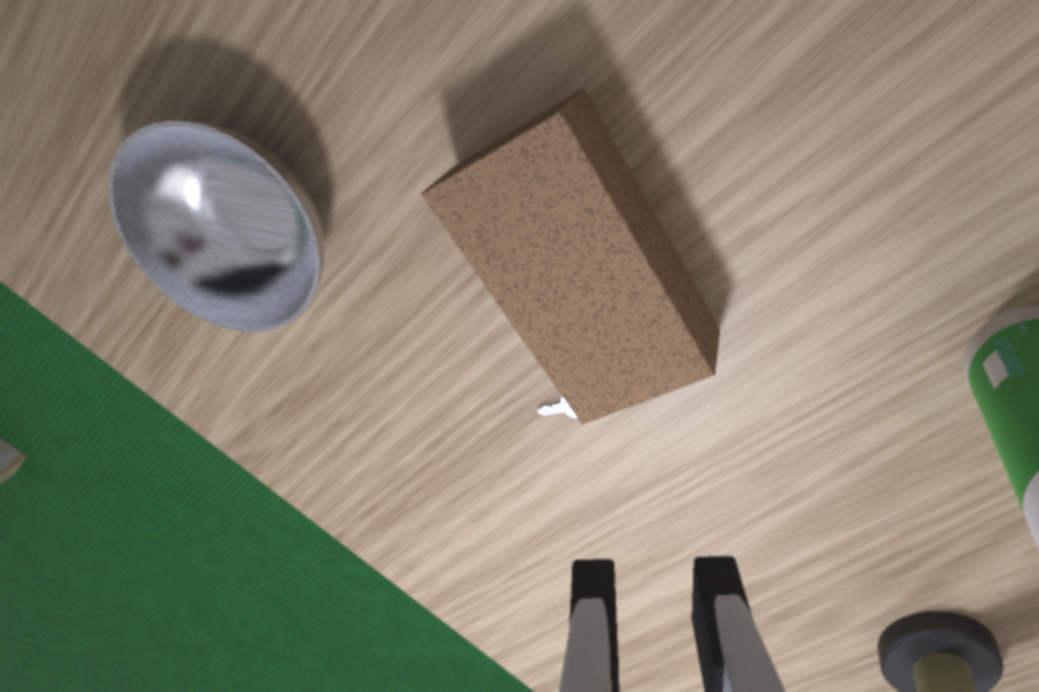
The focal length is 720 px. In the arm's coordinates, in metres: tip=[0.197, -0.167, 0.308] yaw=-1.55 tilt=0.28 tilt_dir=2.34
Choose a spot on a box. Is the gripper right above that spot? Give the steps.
Box: pixel (579, 261)
Spot straight below the gripper: (727, 153)
Offset right in the picture ≈ -0.075 m
Offset up in the picture ≈ -0.048 m
Picture right, in the arm's axes = (cos(yaw), sin(yaw)) = (cos(-1.55), sin(-1.55)) = (0.021, -1.000)
Picture up, in the arm's axes = (-sin(yaw), cos(yaw)) = (1.000, 0.021)
Move = offset right × picture right + offset up × picture up = -0.075 × (0.021, -1.000) + (-0.048) × (1.000, 0.021) = (-0.050, 0.074) m
Target = tip + move = (0.197, -0.167) + (-0.050, 0.074) = (0.147, -0.093) m
Length of the move = √((-0.050)² + 0.074²) = 0.089 m
Lined up (within 0.02 m)? 0.089 ≥ 0.02, so no
